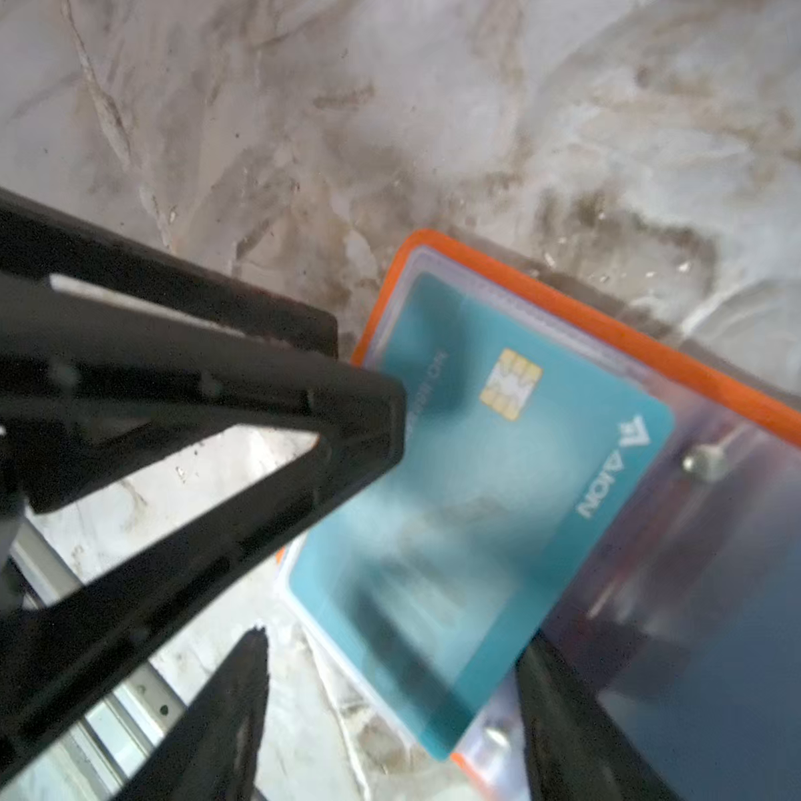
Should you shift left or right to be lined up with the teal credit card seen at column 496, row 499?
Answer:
Right.
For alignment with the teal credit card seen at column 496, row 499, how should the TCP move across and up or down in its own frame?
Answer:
Right 2.1 centimetres / up 3.2 centimetres.
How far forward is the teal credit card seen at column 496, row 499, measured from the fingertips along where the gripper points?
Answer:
0.7 centimetres.
